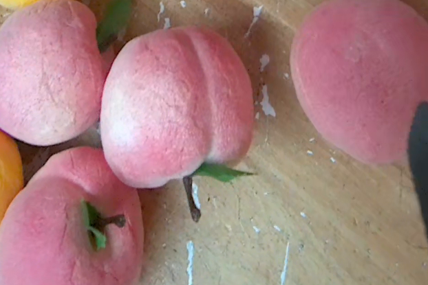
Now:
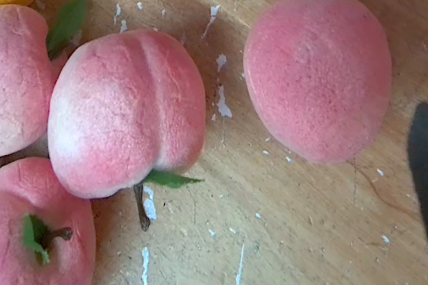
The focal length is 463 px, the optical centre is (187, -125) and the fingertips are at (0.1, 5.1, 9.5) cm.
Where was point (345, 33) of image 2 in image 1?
[396, 35]
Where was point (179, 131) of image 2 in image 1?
[230, 125]
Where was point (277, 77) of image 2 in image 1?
[328, 75]
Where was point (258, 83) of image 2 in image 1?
[307, 81]
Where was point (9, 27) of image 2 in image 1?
[63, 19]
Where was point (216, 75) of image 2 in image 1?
[259, 74]
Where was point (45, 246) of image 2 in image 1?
[100, 231]
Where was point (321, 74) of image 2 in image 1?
[374, 74]
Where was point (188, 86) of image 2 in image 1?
[238, 82]
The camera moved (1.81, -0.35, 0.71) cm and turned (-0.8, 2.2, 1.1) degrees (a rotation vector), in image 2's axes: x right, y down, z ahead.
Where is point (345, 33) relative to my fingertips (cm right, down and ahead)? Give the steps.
Same point in image 1: (396, 35)
Lens distortion: small
Corrected for the turn = (396, 35) rotated by (0.8, -2.2, -1.1) degrees = (377, 21)
Shift in x = 377 - 345 = 32 px
Pixels from centre = 377 - 187 = 190 px
Depth = (focal length · move right - pixels from centre · move ahead) / shift = (463 · 1.81 - 190 · 0.71) / 32 = (838.03 - 134.9) / 32 = 703.13 / 32 = 22.0 cm
Right of the camera ≈ 7.5 cm
Down from the camera ≈ 7.1 cm
From the fingertips = (right, down, depth) - fingertips = (7.5, 7.1, 22.0) - (0.1, 5.1, 9.5) = (7.4, 2.0, 12.5) cm
Between the fingers? no
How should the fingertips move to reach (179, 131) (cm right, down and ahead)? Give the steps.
Same point in image 1: (230, 125)
Lens distortion: small
Corrected for the turn = (230, 125) rotated by (0.8, -2.2, -1.1) degrees = (217, 115)
Shift in x = 217 - 179 = 38 px
Pixels from centre = 217 - 187 = 30 px
Depth = (focal length · move right - pixels from centre · move ahead) / shift = (463 · 1.81 - 30 · 0.71) / 38 = (838.03 - 21.3) / 38 = 816.73 / 38 = 21.5 cm
Right of the camera ≈ -0.4 cm
Down from the camera ≈ 11.1 cm
From the fingertips = (right, down, depth) - fingertips = (-0.4, 11.1, 21.5) - (0.1, 5.1, 9.5) = (-0.5, 6.0, 12.0) cm
Between the fingers? no
